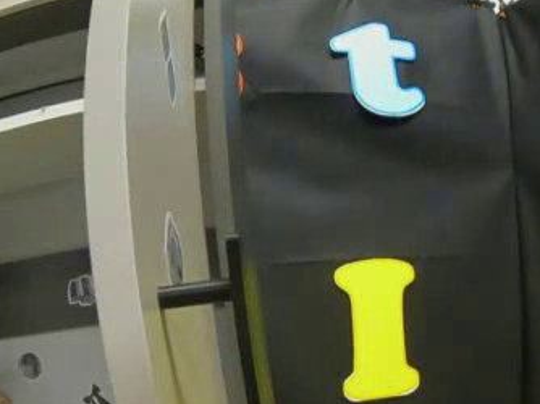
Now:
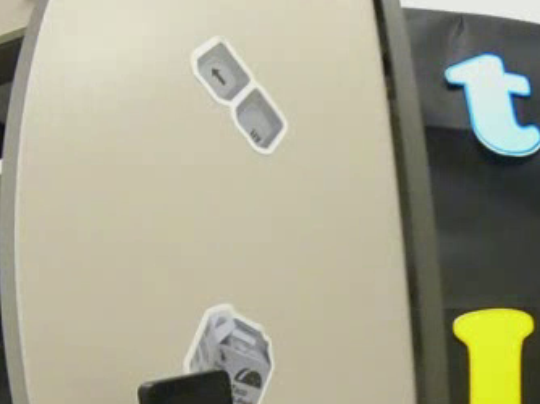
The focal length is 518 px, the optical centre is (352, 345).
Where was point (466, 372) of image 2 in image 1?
[348, 319]
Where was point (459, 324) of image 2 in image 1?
[340, 274]
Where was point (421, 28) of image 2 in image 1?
[309, 2]
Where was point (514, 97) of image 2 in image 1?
[398, 62]
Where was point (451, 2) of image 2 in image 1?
out of view
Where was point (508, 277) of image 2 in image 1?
[389, 229]
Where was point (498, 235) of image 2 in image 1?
[378, 191]
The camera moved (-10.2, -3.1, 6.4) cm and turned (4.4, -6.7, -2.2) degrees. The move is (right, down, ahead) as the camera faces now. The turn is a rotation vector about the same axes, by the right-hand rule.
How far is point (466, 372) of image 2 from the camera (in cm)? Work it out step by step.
Same point in image 1: (348, 319)
Lens distortion: small
With the camera's turn undone = (348, 319) rotated by (-4.4, 6.7, 2.2) degrees = (409, 360)
Parallax in x = 409 - 466 = -57 px
Pixels from centre = 409 - 352 = 57 px
Depth = (focal length × move right - pixels from centre × move ahead) / parallax = (518 × (-10.2) - 57 × 6.4) / (-57) = (-5283.6 - 364.8) / (-57) = -5648.4 / (-57) = 99.1 cm
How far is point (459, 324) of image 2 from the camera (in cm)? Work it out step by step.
Same point in image 1: (340, 274)
Lens distortion: too large to triangulate
Depth by eye ≈ 99.2 cm
